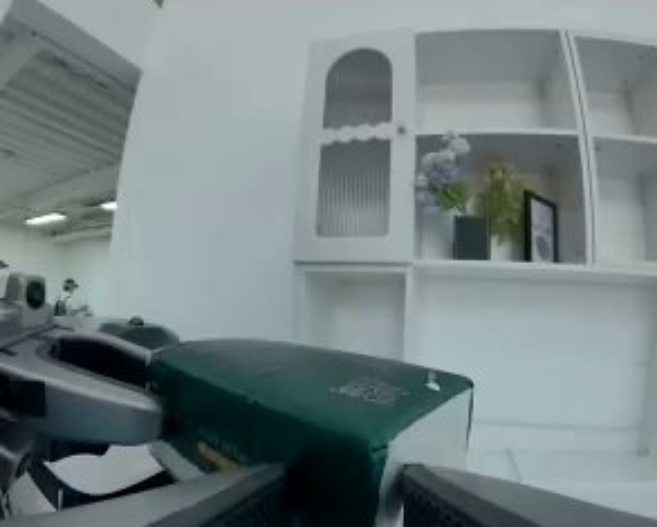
Of the point at (x=285, y=485) and the point at (x=252, y=290), the one farther from the camera is the point at (x=252, y=290).
The z-distance from the camera to the point at (x=245, y=39) is 139 centimetres.
The distance of the point at (x=554, y=93) from the point at (x=245, y=39) is about 128 centimetres.
Looking through the camera, the point at (x=413, y=30) is about 82 centimetres away.
